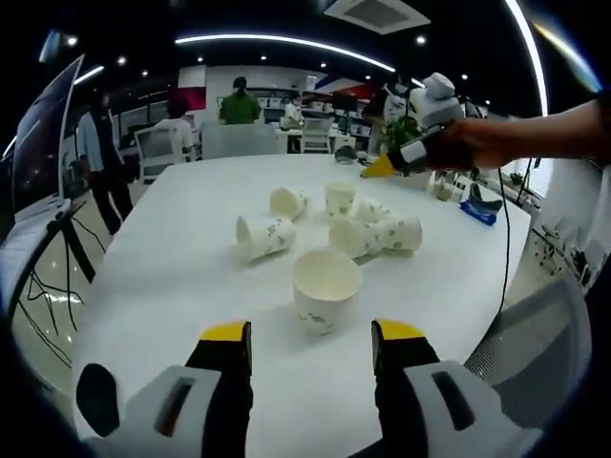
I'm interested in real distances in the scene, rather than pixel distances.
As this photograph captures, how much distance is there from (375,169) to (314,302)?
19.7 cm

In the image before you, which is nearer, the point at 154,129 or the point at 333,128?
the point at 154,129

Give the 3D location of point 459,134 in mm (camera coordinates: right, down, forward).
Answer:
(202, -128, 195)

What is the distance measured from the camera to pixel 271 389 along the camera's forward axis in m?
0.155

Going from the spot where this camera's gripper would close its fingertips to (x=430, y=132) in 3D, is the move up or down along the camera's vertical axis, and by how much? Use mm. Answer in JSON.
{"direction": "up", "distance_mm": 183}

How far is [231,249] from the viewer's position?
34.6cm

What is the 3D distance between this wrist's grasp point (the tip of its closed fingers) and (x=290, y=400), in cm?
12.3

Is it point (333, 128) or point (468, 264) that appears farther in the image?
point (333, 128)

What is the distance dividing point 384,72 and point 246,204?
6.420 m

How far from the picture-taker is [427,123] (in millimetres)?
222

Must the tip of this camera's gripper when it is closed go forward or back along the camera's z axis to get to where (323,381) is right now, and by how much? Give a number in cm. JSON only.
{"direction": "forward", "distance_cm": 4.4}

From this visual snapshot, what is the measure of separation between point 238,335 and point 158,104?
523.9 centimetres

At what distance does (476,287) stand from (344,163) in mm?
896

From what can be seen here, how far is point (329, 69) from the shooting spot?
168.05 inches

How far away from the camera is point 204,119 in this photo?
3631 mm

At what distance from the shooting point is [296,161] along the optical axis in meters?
0.987

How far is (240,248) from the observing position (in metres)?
0.347

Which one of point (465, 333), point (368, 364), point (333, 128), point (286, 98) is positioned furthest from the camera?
point (286, 98)

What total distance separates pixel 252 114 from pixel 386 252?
2281 mm

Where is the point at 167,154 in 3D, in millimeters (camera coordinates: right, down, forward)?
(-1239, -651, 1349)

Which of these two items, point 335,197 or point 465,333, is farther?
point 335,197

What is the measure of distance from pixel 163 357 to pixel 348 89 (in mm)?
6559

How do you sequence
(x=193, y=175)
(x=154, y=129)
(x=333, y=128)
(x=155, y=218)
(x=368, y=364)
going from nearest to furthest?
(x=368, y=364)
(x=155, y=218)
(x=193, y=175)
(x=154, y=129)
(x=333, y=128)

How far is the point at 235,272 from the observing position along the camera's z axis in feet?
0.981

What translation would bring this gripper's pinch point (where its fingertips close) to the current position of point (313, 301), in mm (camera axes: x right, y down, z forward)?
(6, 14, 48)

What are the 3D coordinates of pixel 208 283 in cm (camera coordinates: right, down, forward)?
(-15.3, 8.3, 27.0)

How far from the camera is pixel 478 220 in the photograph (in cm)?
58.0
